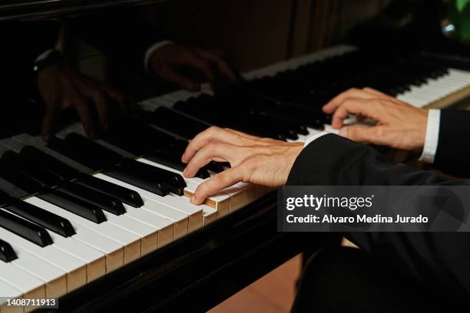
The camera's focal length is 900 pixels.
estimated 3D distance, the white shirt cuff at (431, 136) to the white piano key at (101, 231)	546 mm
closest between the white shirt cuff at (431, 136) and the black piano key at (41, 217)	the black piano key
the white piano key at (101, 231) - width	19 mm
sensor-to-white piano key at (101, 231) distance	944 mm
